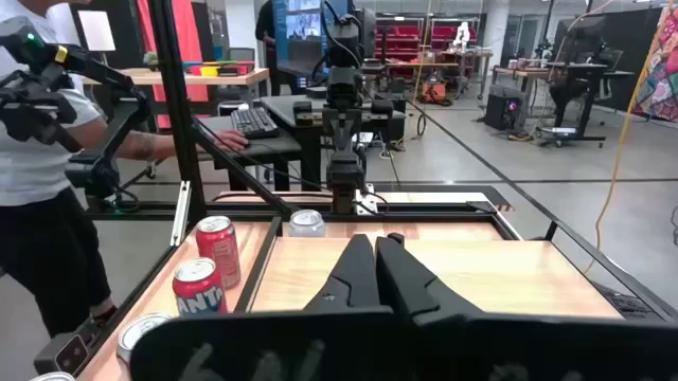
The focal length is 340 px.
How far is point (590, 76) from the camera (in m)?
4.21
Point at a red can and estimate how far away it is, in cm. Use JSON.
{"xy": [196, 284], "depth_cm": 44.9}
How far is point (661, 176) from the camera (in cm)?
326.8
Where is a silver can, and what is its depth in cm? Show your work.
Location: (307, 223)
Endpoints: (289, 223), (323, 223)
Apparent size = 323 − 289 = 34 px
Actual size ≈ 5.9 cm
Depth = focal length × actual size ÷ apparent size = 340 × 5.9 ÷ 34 = 59.0 cm
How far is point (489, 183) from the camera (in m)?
3.15
